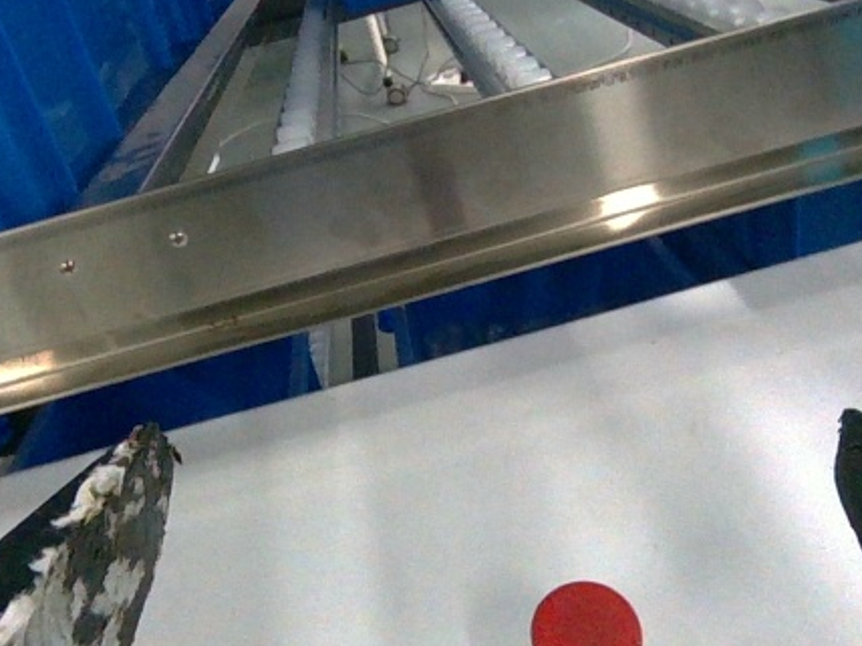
<question>In the gripper's camera frame: up or down to point at the red button?</question>
<answer>down</answer>
<question>What is the distance between the camera and the red button?</question>
<answer>roughly 279 millimetres</answer>
<question>With respect to the gripper, is the red button located on the left or on the right?</question>
<answer>right</answer>
